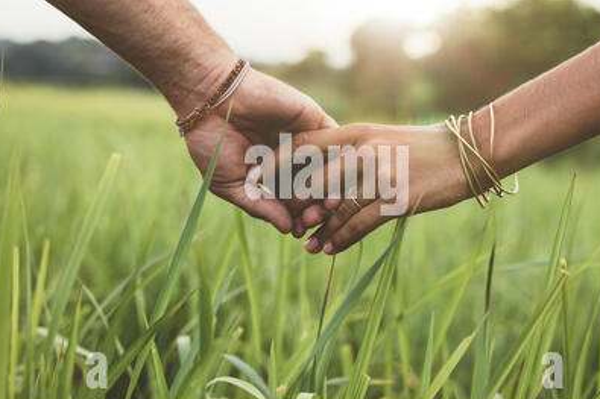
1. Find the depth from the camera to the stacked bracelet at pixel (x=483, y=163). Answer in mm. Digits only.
581
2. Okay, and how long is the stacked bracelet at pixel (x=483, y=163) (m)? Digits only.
0.063
